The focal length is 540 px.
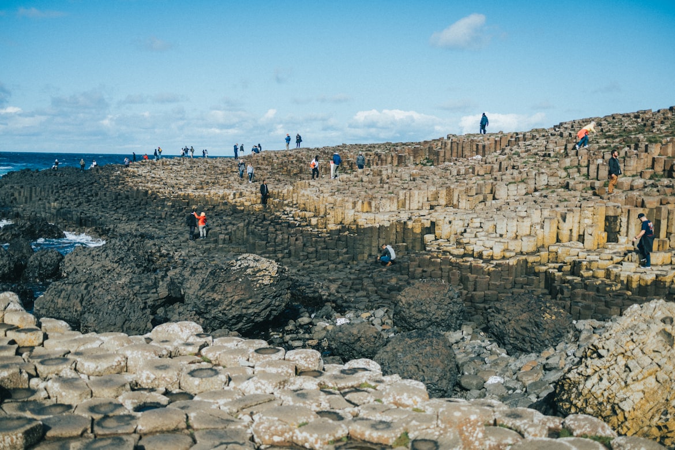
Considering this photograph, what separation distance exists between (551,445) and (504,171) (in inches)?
748

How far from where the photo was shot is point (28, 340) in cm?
978

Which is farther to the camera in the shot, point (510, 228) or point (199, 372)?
point (510, 228)

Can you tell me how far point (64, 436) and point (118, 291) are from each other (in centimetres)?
701

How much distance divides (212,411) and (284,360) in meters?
1.89

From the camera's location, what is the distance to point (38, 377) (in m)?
8.56

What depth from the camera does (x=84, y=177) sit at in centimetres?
4081

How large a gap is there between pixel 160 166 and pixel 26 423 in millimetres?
40344

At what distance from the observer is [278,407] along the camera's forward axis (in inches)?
288

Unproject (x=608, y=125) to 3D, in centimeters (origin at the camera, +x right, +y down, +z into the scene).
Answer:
(1434, -526, 2855)

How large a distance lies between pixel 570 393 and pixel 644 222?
7.82 m

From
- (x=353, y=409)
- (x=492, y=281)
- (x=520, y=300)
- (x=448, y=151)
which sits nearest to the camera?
(x=353, y=409)

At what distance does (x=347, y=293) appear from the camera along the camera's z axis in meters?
16.4

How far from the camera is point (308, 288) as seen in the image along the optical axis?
16.8m

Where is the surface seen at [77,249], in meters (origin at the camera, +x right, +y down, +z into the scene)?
(-9.22, 0.87, 19.17)

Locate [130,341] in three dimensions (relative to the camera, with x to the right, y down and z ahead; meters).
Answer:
(-3.80, 2.15, 9.94)

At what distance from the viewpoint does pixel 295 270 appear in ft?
61.7

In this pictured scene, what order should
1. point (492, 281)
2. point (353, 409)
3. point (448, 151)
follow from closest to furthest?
point (353, 409) → point (492, 281) → point (448, 151)

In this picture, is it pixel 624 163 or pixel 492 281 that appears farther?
pixel 624 163

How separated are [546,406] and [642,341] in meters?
2.08

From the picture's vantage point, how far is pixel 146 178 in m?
39.3

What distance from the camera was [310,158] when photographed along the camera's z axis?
39125 millimetres
